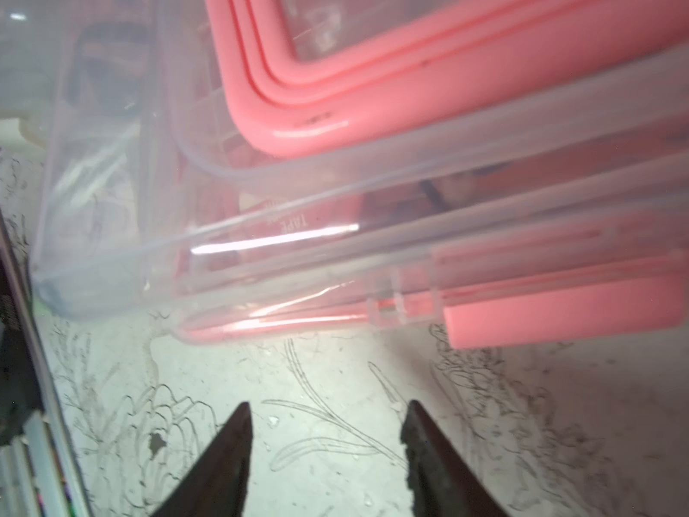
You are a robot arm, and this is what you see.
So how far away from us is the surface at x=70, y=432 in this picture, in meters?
0.223 m
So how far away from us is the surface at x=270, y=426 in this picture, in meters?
0.173 m
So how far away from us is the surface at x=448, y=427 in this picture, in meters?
0.147 m
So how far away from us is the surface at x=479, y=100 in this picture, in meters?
0.056 m
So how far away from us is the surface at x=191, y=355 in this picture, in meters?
0.200 m
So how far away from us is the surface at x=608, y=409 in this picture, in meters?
0.131 m
